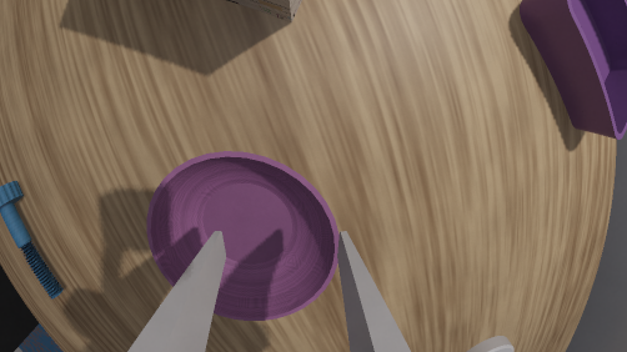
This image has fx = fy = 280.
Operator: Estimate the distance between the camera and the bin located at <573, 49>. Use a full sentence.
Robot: From the lens, the bin located at <573, 49> is about 5 in away.
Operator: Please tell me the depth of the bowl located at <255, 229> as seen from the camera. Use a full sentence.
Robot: The distance from the camera to the bowl located at <255, 229> is 7 in.
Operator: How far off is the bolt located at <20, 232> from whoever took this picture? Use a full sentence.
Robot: In camera coordinates, the bolt located at <20, 232> has a depth of 6 in.
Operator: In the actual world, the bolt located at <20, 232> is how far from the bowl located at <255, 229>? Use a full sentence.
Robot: The actual distance between the bolt located at <20, 232> and the bowl located at <255, 229> is close to 9 in.
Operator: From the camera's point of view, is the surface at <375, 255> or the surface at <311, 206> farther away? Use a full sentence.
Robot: From the camera's viewpoint, the farther of the surface at <311, 206> and the surface at <375, 255> is the surface at <375, 255>.
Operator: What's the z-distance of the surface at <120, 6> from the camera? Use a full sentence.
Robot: The z-distance from the camera to the surface at <120, 6> is 5 in.
